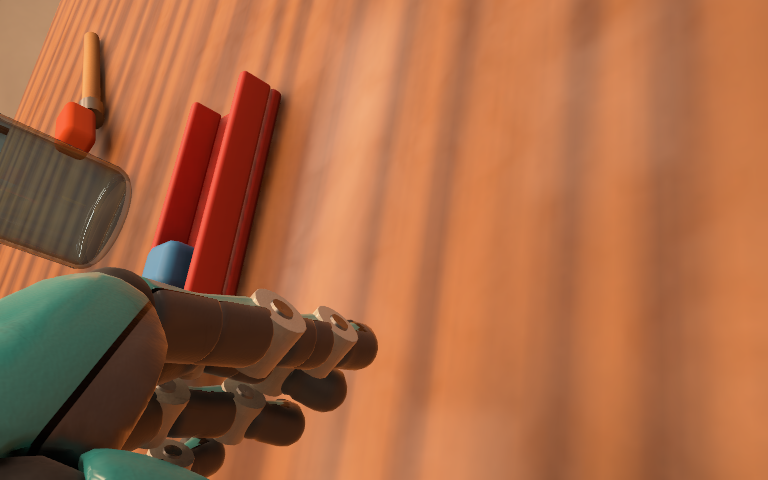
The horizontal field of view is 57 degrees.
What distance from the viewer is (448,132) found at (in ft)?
0.875

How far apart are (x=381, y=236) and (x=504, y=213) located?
0.059 meters

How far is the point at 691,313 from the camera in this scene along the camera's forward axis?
0.172m

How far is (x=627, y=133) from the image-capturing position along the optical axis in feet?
0.676

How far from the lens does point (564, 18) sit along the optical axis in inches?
9.58

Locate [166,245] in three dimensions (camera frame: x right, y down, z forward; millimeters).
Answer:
(-104, 3, 337)

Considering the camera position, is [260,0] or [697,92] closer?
[697,92]

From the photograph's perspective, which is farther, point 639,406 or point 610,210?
point 610,210

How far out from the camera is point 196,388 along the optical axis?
0.423 feet

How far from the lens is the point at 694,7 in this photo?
205mm

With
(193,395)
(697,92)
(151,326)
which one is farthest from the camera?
(697,92)

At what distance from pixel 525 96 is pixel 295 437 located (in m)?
0.152

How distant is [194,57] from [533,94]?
34.0 centimetres

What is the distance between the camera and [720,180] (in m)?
0.179

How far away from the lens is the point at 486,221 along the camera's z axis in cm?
23.5

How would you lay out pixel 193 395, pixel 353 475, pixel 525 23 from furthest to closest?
pixel 525 23 → pixel 353 475 → pixel 193 395

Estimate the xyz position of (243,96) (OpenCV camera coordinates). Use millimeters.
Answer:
(-72, -74, 362)

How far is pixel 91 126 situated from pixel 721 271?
20.82 inches

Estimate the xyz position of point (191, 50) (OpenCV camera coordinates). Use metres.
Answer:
(-0.143, -0.141, 0.521)

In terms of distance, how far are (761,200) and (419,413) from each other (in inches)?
4.60

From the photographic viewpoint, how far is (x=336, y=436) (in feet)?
0.819

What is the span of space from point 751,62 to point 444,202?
0.107 meters
